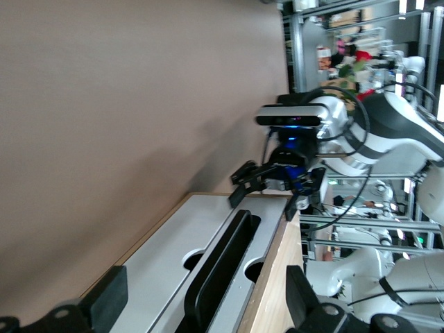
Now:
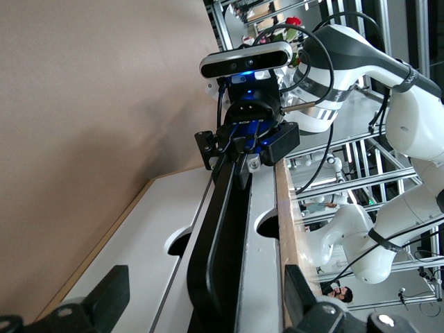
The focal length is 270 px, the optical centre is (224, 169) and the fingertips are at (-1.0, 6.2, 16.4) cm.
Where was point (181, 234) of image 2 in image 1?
[196, 252]
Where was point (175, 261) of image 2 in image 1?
[185, 274]
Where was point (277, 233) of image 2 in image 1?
[256, 278]
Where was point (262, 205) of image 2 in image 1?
[257, 251]
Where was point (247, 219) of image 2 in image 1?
[241, 259]
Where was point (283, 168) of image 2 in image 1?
[285, 223]
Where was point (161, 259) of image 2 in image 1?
[177, 270]
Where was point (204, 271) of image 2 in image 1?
[196, 294]
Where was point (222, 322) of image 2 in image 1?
[199, 329]
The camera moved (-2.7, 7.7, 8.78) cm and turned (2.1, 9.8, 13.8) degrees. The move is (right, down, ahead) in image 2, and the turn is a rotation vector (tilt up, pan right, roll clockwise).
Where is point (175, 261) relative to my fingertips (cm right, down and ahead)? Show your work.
Match in image 1: (185, 274)
Lens distortion: small
With the camera's turn undone = (185, 274) rotated by (-2.1, -9.8, -13.8) degrees = (165, 301)
Shift in y = 301 − 261 = 40 px
Pixels from centre = 301 − 169 = 132 px
Depth = (focal length × move down − pixels from centre × move ahead) / shift = (270 × 7.7 − 132 × 8.78) / 40 = (2079 − 1158.96) / 40 = 920.04 / 40 = 23.0 cm
Right of the camera = (x − centre x) × depth / focal length = (175 − 224) × 23.0 / 270 = -4.2 cm
Down from the camera = (y − centre y) × depth / focal length = (261 − 169) × 23.0 / 270 = 7.8 cm
From the fingertips = (right, down, depth) − fingertips = (-4.2, 7.8, 23.0) − (-1.0, 6.2, 16.4) = (-3.2, 1.6, 6.6) cm
Would closing now pinch that exact spot? no
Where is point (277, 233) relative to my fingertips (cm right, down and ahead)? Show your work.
Match in image 1: (256, 278)
Lens distortion: small
With the camera's turn undone = (256, 278) rotated by (-2.1, -9.8, -13.8) degrees = (237, 283)
Shift in y = 283 − 233 = 50 px
Pixels from centre = 283 − 169 = 114 px
Depth = (focal length × move down − pixels from centre × move ahead) / shift = (270 × 7.7 − 114 × 8.78) / 50 = (2079 − 1000.92) / 50 = 1078.08 / 50 = 21.6 cm
Right of the camera = (x − centre x) × depth / focal length = (277 − 224) × 21.6 / 270 = 4.2 cm
Down from the camera = (y − centre y) × depth / focal length = (233 − 169) × 21.6 / 270 = 5.1 cm
From the fingertips = (right, down, depth) − fingertips = (4.2, 5.1, 21.6) − (-1.0, 6.2, 16.4) = (5.2, -1.1, 5.2) cm
Would closing now pinch that exact spot? no
